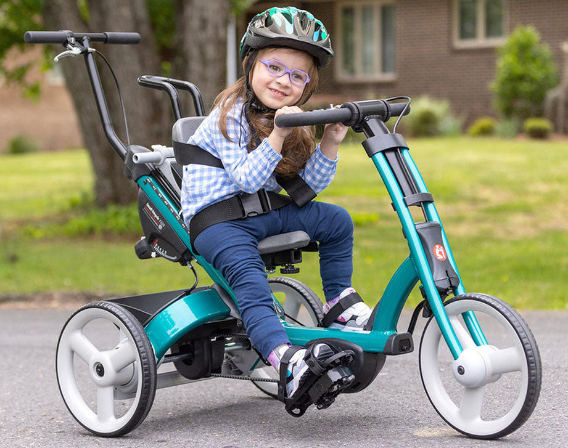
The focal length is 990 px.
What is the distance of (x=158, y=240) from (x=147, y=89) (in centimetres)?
650

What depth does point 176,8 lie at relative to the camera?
1112cm

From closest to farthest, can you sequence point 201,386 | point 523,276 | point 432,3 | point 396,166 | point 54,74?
point 396,166, point 201,386, point 523,276, point 432,3, point 54,74

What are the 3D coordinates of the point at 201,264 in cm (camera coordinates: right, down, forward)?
(-37, 18, 448)

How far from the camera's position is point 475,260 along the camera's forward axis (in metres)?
9.36

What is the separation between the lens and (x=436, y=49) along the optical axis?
75.2ft

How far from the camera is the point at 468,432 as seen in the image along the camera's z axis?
390 cm

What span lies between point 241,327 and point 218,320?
0.46 ft

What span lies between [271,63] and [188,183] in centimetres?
63

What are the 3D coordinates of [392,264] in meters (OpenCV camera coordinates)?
(1.02, 0.38, 9.33)

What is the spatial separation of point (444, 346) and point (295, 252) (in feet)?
6.91

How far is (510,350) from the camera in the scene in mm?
3684

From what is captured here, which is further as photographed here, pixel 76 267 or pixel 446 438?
pixel 76 267

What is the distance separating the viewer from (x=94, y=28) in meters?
10.8

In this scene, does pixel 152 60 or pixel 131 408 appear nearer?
pixel 131 408

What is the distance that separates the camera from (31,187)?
16.8 metres

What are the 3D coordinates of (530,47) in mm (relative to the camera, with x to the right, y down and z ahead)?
(5116, -3671, 20549)

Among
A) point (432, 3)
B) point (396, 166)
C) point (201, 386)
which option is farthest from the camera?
point (432, 3)

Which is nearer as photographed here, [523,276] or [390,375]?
[390,375]

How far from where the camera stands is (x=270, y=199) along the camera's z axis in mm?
4328

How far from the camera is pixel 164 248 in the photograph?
472 cm

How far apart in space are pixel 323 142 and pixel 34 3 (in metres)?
7.38

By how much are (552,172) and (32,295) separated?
8831 millimetres
